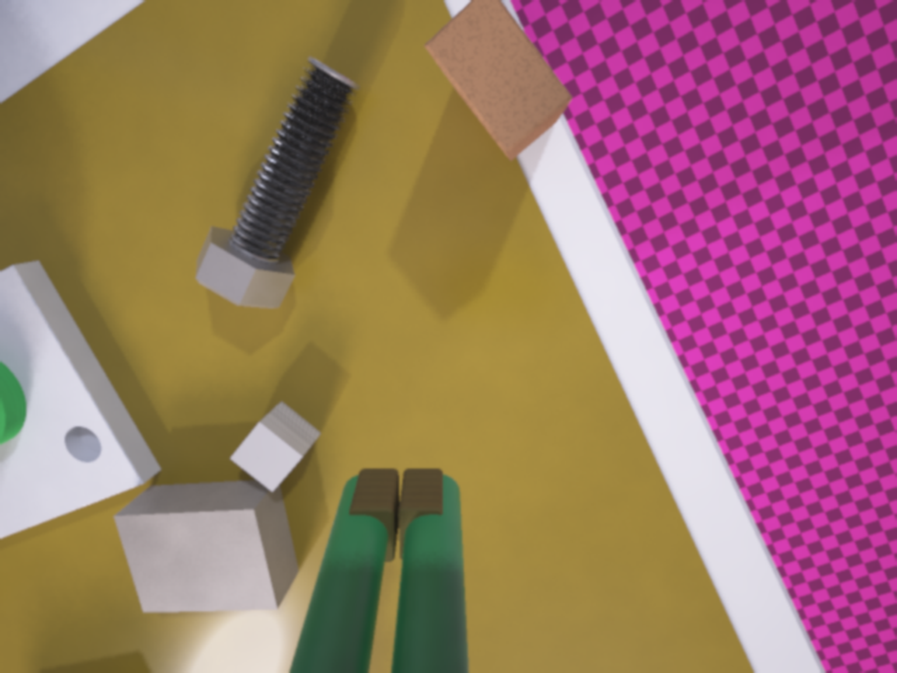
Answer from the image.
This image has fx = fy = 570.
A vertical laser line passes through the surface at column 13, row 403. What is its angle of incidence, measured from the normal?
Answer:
90°
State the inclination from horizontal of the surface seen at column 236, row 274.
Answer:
0°
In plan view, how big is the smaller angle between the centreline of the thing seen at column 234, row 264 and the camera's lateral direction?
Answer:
60°
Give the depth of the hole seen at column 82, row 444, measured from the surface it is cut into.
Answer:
0.9 cm
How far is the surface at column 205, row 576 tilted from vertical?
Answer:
90°
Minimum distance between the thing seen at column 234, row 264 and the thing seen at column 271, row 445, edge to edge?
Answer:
4.5 cm
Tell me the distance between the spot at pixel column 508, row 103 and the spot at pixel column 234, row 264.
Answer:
11.2 cm
